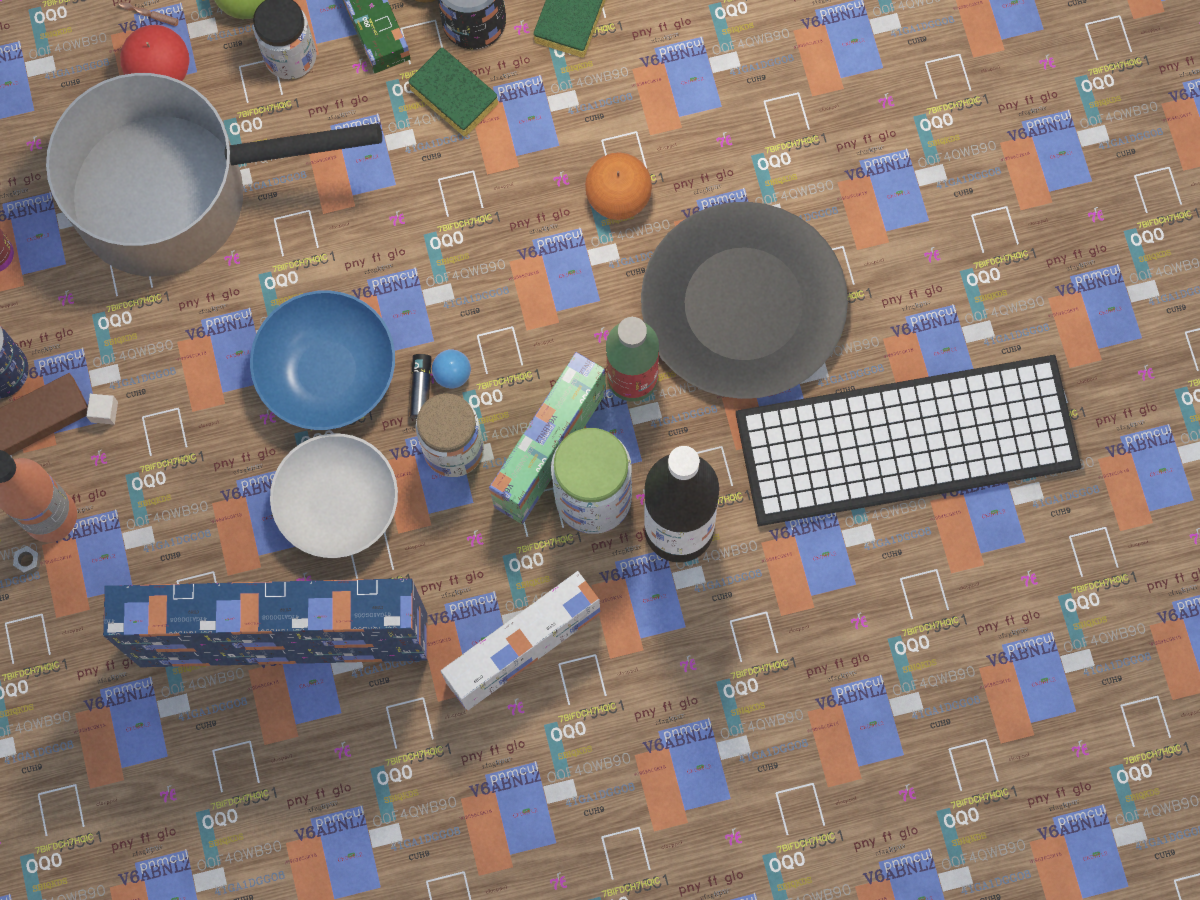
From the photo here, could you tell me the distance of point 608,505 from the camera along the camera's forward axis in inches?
102.49

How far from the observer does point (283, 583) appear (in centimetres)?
251.6

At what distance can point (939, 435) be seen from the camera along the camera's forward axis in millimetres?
2726

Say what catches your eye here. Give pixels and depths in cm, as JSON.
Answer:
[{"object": "battery", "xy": [419, 383], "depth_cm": 274.6}, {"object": "box", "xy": [522, 641], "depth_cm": 260.9}]

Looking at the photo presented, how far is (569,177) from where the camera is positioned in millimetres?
2825

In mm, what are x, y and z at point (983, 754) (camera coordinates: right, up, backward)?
(407, -323, -2656)

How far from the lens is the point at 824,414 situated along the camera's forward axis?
2734mm

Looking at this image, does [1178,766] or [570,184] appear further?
[570,184]

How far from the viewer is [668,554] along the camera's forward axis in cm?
268.3

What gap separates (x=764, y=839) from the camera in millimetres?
2638

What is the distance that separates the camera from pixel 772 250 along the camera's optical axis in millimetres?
2794

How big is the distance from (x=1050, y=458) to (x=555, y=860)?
27.09 inches

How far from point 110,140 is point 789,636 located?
95.1cm

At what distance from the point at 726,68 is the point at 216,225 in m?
0.606

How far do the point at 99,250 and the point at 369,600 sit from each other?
0.547m

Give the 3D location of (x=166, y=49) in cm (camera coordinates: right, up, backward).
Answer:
(-48.5, 44.8, -279.9)

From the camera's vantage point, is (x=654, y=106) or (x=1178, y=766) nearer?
(x=1178, y=766)
